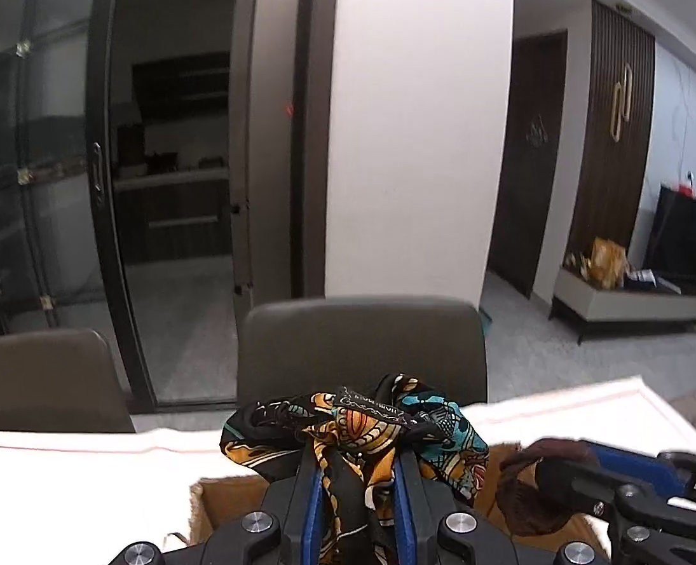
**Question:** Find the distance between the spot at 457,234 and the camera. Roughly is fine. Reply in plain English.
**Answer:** Somewhere near 1314 mm.

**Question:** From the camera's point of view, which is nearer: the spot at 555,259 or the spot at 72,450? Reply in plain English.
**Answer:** The spot at 72,450.

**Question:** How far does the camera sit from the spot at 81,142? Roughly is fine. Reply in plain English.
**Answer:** Close to 1044 mm.

